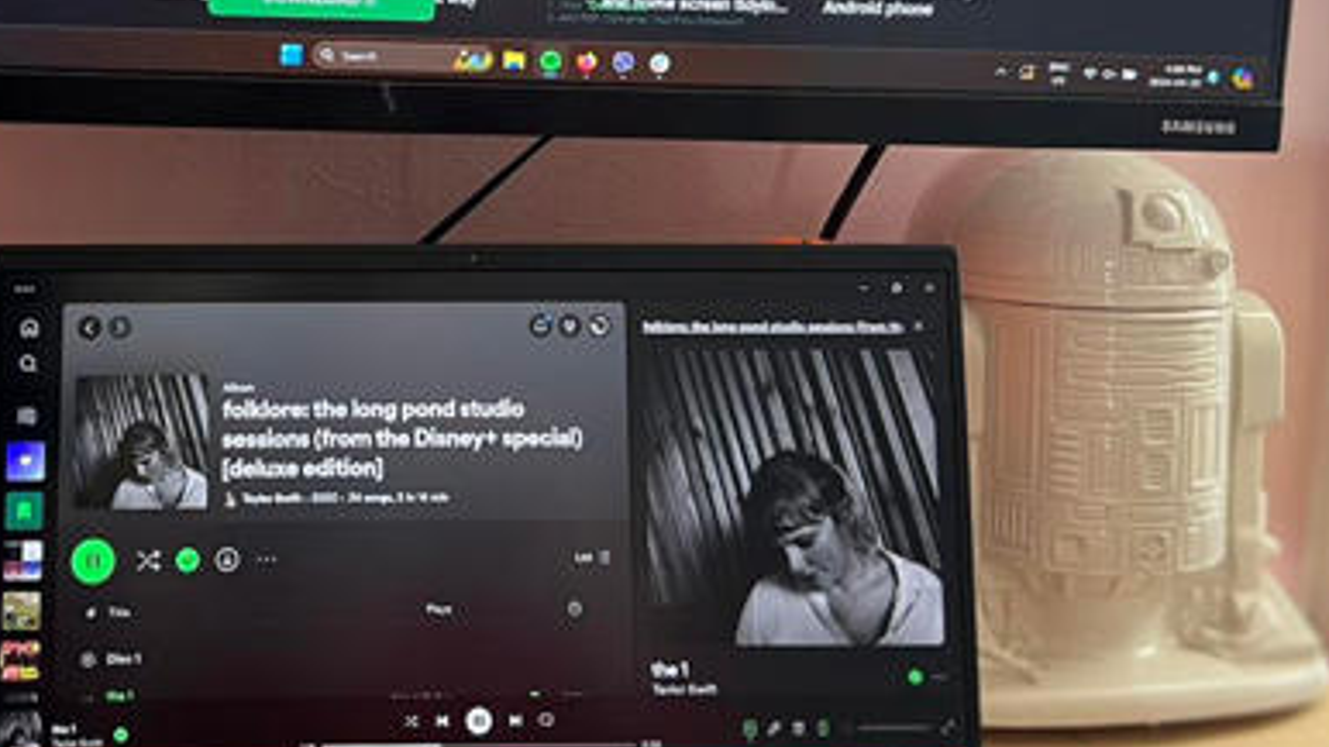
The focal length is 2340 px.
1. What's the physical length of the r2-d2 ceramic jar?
173 mm, roughly.
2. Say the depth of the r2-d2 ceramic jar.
I'd say 710 mm.
